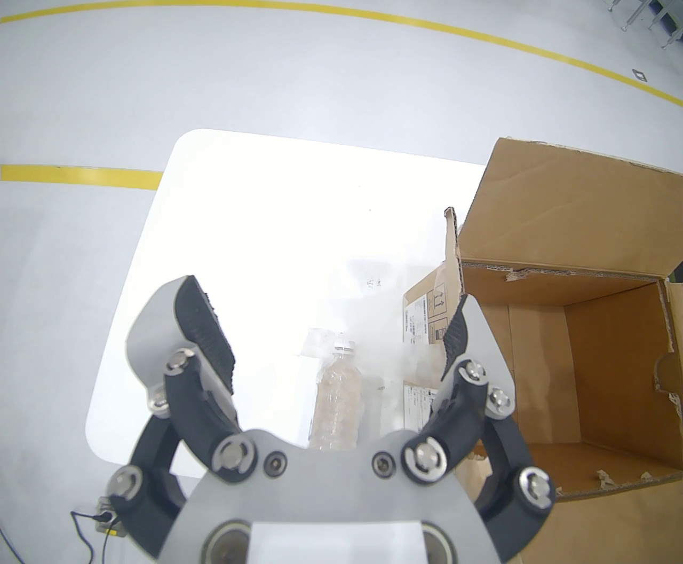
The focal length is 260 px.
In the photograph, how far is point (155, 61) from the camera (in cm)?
135.3

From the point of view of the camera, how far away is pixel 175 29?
143.6 centimetres

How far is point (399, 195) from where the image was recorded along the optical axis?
0.479 m

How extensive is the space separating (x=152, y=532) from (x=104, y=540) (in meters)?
1.312

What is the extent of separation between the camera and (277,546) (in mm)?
46

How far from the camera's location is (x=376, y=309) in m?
0.420

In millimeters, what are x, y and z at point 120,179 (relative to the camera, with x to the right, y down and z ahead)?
(-997, -493, 1140)

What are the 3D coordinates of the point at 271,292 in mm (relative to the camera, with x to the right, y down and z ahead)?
(-99, 13, 417)

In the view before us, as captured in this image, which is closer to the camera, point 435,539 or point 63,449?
point 435,539

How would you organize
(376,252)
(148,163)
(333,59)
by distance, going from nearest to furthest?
(376,252) → (148,163) → (333,59)

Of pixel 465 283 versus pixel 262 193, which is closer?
pixel 465 283

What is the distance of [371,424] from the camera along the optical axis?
37.4cm

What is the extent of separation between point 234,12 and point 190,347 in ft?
7.674

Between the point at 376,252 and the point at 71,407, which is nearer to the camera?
the point at 376,252

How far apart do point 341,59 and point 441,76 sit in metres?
0.592

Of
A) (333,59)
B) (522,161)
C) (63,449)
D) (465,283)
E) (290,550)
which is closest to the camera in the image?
(290,550)

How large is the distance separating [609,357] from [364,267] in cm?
38.7

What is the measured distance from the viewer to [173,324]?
0.086 metres

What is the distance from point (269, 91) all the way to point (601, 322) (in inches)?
64.64

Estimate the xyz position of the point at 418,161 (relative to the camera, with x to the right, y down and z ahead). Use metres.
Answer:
(0.171, -0.246, 0.502)

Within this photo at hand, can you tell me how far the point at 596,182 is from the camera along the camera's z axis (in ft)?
0.691

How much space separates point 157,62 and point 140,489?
2.085 meters

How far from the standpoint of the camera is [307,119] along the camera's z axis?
1.285m
